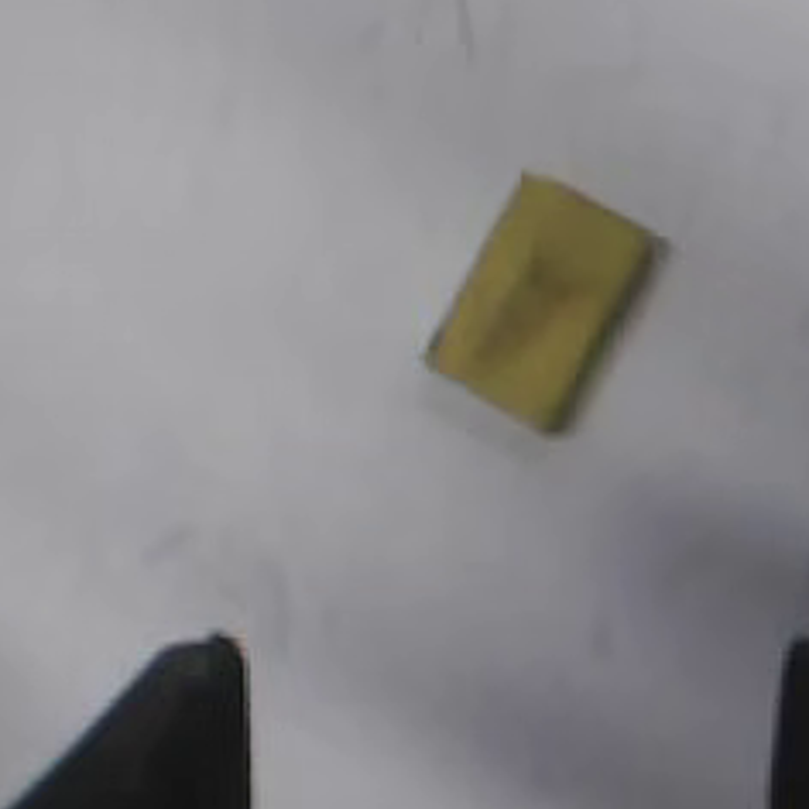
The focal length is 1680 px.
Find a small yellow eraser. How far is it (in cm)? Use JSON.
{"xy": [560, 269], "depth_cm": 23.6}
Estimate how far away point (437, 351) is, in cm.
23.9
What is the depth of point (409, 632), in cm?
24.5
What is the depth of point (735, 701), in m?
0.239
